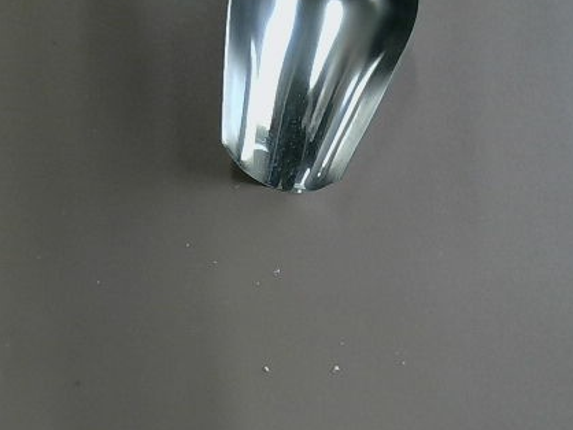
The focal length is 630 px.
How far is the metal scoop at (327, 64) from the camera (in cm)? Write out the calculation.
True span ≈ 9.1 cm
Endpoints: (224, 60), (394, 68)
Apparent span = sqrt((394 - 224)^2 + (68 - 60)^2) = 170 px
Depth = focal length * true span / apparent span = 630 * 9.1 / 170 = 33.7 cm
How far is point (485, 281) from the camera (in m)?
0.363
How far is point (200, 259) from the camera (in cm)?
36.0
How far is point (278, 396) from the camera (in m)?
0.360
